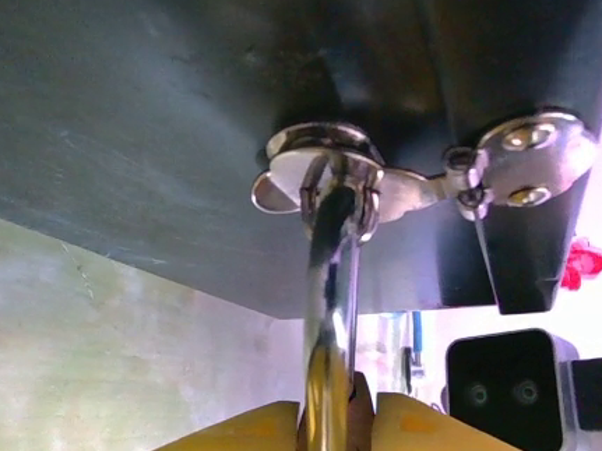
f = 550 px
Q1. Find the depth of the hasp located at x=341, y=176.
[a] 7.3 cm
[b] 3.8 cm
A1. [a]

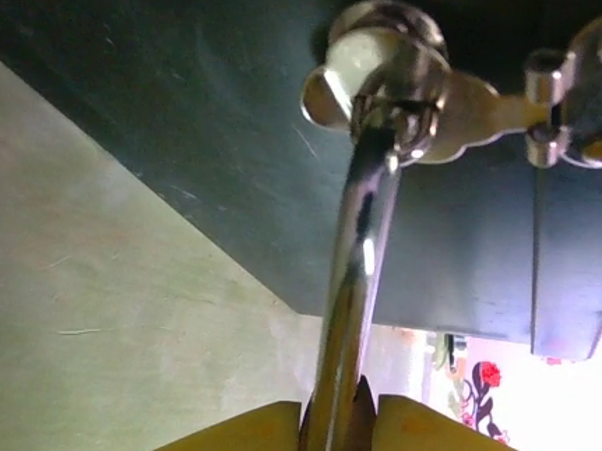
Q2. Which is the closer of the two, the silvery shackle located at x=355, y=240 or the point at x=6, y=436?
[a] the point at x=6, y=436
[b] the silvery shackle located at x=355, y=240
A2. [b]

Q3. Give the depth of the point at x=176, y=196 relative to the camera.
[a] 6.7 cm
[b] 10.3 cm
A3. [b]

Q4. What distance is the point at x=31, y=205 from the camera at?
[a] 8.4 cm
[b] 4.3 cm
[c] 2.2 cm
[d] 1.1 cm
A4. [a]

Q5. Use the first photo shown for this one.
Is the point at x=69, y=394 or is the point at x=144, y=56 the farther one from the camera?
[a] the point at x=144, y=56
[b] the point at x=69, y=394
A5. [b]

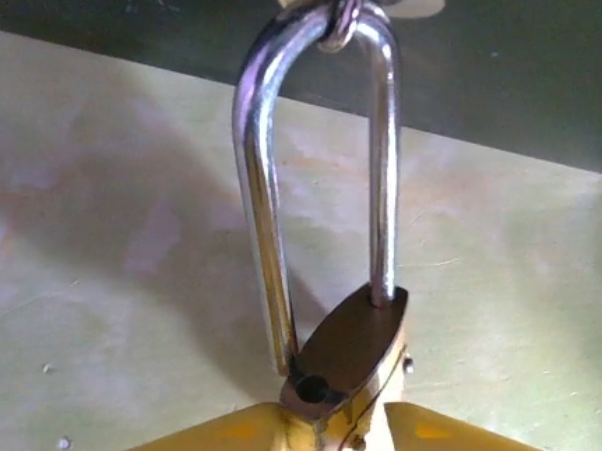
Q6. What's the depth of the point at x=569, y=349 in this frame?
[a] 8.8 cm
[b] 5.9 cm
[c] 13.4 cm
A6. [c]

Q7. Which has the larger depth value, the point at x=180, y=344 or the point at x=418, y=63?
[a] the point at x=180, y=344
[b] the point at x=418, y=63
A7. [a]

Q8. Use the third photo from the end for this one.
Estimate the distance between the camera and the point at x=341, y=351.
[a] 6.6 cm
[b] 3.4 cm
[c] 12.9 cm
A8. [a]

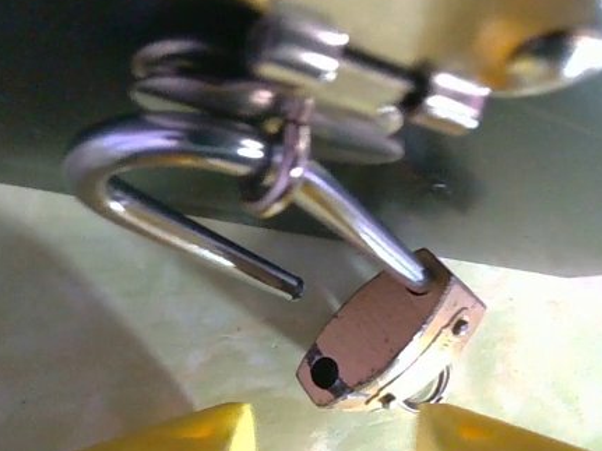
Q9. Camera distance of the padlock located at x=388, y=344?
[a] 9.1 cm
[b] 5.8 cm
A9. [a]

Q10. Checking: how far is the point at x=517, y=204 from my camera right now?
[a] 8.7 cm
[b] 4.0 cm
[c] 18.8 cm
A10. [a]

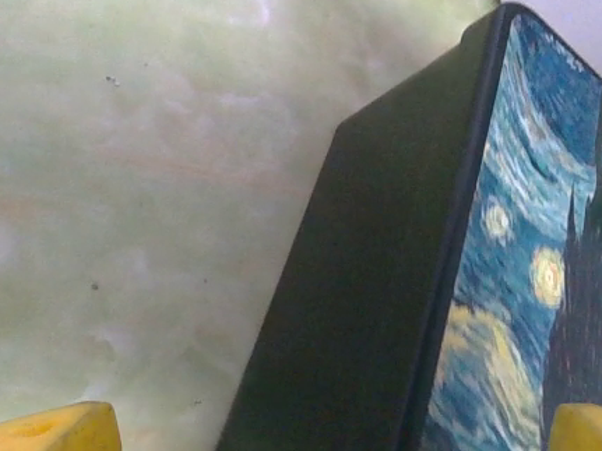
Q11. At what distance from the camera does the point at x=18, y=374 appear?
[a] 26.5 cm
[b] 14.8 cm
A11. [b]

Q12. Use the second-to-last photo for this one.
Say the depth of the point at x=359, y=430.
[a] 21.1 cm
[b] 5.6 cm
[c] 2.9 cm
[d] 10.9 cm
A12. [d]

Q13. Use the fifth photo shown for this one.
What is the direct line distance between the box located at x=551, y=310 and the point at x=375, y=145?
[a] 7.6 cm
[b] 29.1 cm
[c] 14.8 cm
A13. [a]

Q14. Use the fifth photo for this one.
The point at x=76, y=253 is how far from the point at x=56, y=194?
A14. 1.8 cm

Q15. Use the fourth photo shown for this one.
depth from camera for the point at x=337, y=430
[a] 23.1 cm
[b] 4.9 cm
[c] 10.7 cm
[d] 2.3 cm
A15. [c]

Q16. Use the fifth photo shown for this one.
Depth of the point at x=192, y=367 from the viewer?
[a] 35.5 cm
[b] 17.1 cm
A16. [b]

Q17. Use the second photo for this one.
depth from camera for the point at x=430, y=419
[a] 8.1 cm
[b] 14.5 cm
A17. [a]

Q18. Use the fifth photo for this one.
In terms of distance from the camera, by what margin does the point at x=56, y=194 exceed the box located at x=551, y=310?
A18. 3.2 cm

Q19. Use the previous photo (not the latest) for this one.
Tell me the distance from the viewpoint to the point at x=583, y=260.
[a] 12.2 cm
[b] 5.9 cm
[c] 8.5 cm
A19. [a]

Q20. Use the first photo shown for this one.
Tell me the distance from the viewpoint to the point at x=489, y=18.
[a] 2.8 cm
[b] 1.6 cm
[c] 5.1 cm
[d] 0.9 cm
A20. [c]

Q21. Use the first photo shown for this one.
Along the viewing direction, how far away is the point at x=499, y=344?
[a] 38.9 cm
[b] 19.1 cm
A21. [b]

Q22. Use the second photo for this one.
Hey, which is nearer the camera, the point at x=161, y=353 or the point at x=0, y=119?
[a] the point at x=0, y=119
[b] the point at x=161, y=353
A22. [a]

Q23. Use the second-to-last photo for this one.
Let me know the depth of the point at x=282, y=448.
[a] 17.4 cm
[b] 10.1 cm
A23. [b]

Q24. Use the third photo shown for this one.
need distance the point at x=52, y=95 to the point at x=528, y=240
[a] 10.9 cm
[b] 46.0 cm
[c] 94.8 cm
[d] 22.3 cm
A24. [a]

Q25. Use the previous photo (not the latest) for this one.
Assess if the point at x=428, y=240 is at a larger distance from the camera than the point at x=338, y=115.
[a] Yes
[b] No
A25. [a]

